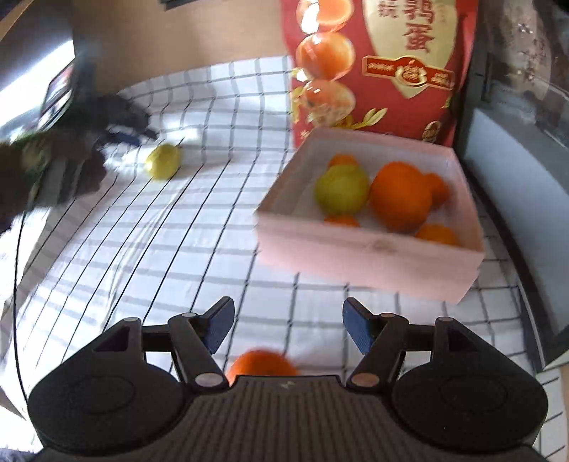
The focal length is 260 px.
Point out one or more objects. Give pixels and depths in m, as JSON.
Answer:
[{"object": "pink box", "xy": [370, 245], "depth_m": 0.200}]

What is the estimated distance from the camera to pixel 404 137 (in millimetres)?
315

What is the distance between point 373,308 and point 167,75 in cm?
53.1

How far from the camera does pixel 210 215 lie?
0.335 meters

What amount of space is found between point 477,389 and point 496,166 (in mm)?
318

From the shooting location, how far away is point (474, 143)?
0.293m

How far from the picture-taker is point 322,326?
215 mm

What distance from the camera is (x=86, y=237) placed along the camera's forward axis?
0.332 meters

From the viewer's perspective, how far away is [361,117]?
320mm

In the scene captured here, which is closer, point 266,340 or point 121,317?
point 266,340

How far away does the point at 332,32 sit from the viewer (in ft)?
0.854

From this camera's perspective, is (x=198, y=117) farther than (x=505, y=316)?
Yes

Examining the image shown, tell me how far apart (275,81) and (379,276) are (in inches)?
14.62

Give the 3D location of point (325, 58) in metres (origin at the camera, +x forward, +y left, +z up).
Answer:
(0.290, -0.052, 0.241)

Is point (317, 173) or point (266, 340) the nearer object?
point (266, 340)

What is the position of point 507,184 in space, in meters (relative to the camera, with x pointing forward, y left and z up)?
(0.222, -0.253, 0.063)

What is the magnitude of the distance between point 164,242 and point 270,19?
1.282ft

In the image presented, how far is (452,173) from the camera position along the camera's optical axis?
0.278 m
